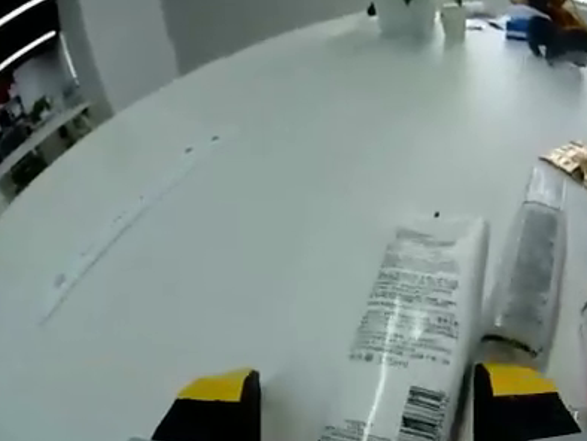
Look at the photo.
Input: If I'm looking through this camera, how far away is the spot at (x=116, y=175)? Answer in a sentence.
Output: The z-distance from the camera to the spot at (x=116, y=175) is 376 millimeters.
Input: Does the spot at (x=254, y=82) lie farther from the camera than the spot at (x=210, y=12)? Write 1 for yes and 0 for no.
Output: 0
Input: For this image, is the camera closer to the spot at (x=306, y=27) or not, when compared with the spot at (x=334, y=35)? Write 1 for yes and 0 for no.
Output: 0
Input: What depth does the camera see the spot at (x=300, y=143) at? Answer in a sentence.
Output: The photo places the spot at (x=300, y=143) at a depth of 294 millimeters.
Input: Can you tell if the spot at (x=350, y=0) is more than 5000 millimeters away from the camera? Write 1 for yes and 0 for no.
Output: 0
